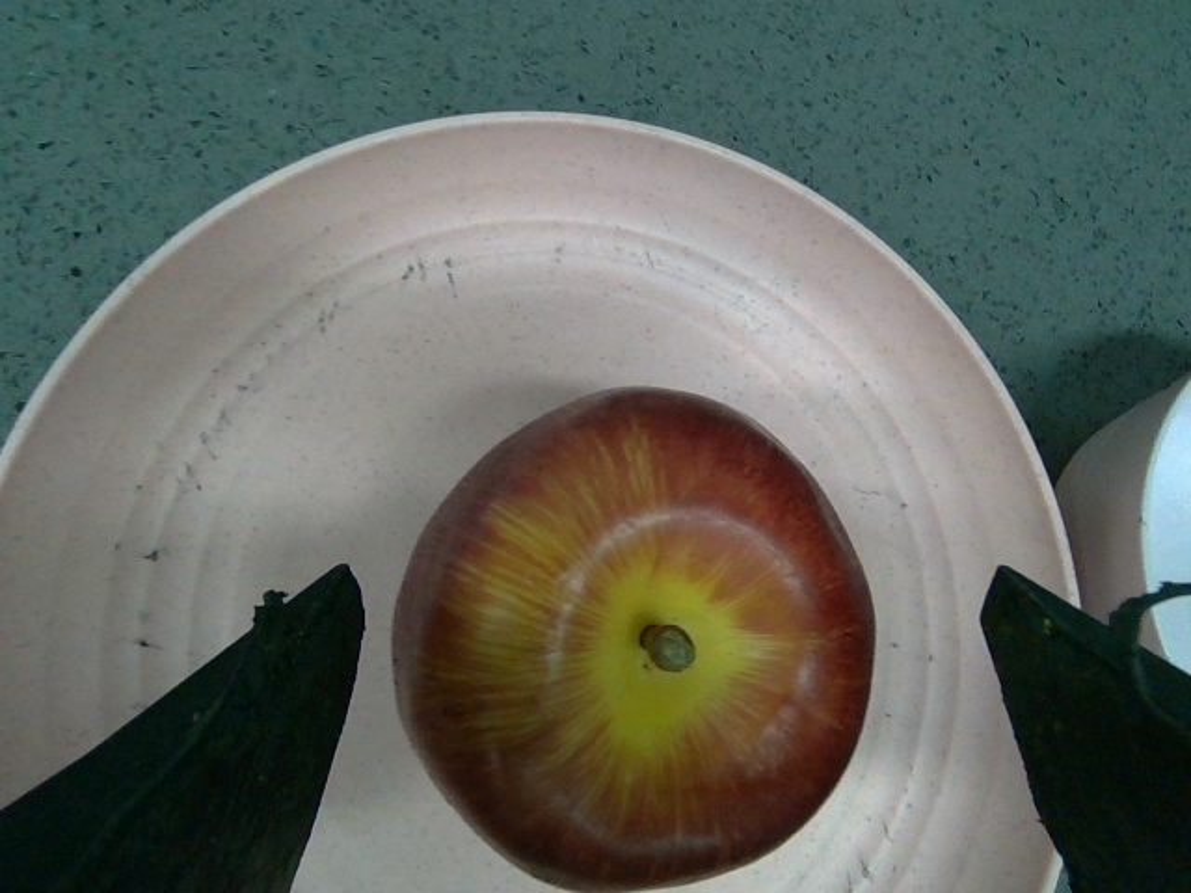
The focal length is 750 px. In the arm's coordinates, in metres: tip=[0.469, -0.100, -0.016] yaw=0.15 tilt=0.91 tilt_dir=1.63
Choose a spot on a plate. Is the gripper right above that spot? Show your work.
Plate: at (559, 278)
Spot straight below the gripper: (669, 592)
Offset right in the picture ≈ -0.013 m
Offset up in the picture ≈ 0.086 m
Picture right, in the arm's axes = (cos(yaw), sin(yaw)) = (cos(0.15), sin(0.15)) = (0.989, 0.149)
Picture up, in the arm's axes = (-sin(yaw), cos(yaw)) = (-0.149, 0.989)
Move = offset right × picture right + offset up × picture up = -0.013 × (0.989, 0.149) + 0.086 × (-0.149, 0.989) = (-0.026, 0.083) m
Target = tip + move = (0.469, -0.100) + (-0.026, 0.083) = (0.443, -0.017) m
Distance to move = √((-0.026)² + 0.083²) = 0.087 m
Lined up (within 0.02 m)? 0.087 ≥ 0.02, so no
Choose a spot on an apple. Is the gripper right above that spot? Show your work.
Apple: at (635, 735)
Spot straight below the gripper: (669, 592)
Offset right in the picture ≈ -0.004 m
Offset up in the picture ≈ -0.018 m
Picture right, in the arm's axes = (cos(yaw), sin(yaw)) = (cos(0.15), sin(0.15)) = (0.989, 0.149)
Picture up, in the arm's axes = (-sin(yaw), cos(yaw)) = (-0.149, 0.989)
Move = offset right × picture right + offset up × picture up = -0.004 × (0.989, 0.149) + (-0.018) × (-0.149, 0.989) = (-0.001, -0.018) m
Target = tip + move = (0.469, -0.100) + (-0.001, -0.018) = (0.468, -0.118) m
Distance to move = √((-0.001)² + (-0.018)²) = 0.018 m
Lined up (within 0.02 m)? 0.018 < 0.02, so yes
